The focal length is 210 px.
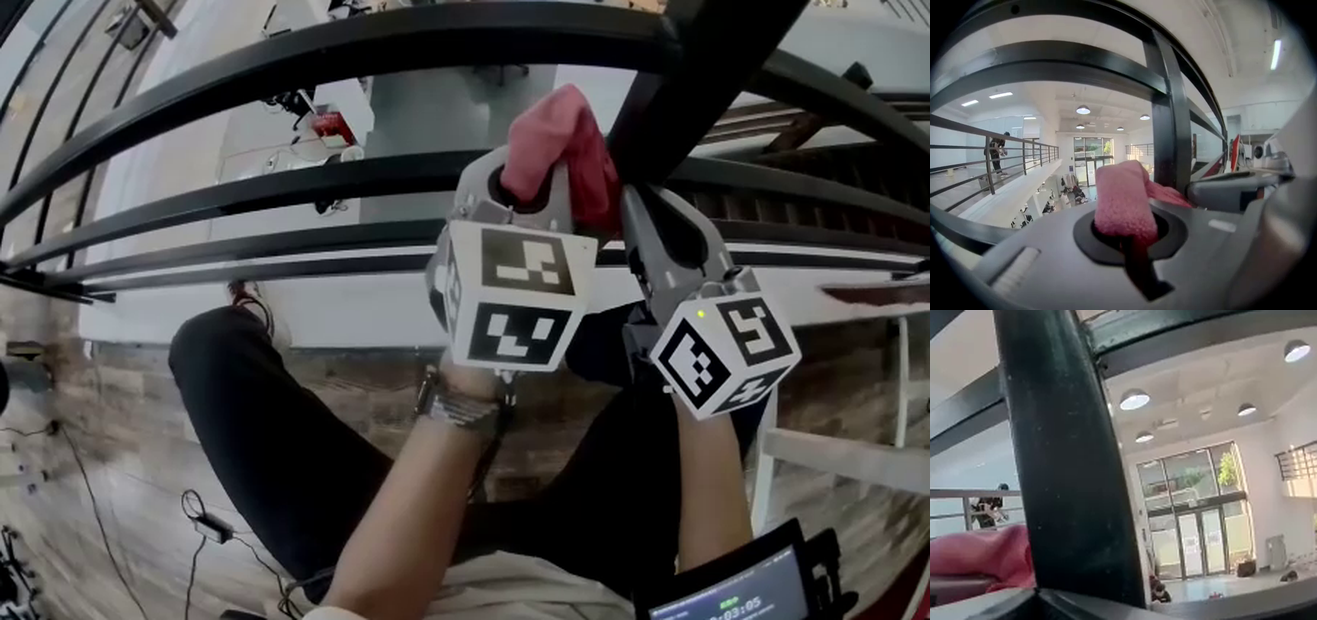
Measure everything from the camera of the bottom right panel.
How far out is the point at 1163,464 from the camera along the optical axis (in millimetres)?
7529

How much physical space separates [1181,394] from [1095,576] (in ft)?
21.274

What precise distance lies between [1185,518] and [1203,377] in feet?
13.741

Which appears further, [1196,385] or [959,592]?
[1196,385]

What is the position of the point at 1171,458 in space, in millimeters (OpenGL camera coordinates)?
(1575, 215, -7529)

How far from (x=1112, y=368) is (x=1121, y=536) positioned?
0.314 feet

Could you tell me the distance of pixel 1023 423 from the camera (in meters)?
0.114

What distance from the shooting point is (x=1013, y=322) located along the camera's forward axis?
0.113m

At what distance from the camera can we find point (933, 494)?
3.769ft

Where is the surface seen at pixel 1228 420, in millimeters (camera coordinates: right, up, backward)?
(3260, 1370, -6907)

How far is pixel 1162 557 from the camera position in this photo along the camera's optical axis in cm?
710.0

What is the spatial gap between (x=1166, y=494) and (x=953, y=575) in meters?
7.503

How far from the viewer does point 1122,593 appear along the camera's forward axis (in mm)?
103

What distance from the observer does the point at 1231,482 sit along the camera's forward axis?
7.081m

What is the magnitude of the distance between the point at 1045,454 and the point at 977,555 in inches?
3.69

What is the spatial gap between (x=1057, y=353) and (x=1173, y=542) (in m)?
7.721

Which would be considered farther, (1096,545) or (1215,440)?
(1215,440)

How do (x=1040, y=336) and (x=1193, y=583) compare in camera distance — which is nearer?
(x=1040, y=336)

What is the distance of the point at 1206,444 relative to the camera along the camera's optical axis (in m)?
7.281

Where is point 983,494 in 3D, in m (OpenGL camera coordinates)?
(-1.269, -0.261, -1.674)

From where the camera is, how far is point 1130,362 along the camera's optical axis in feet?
0.419
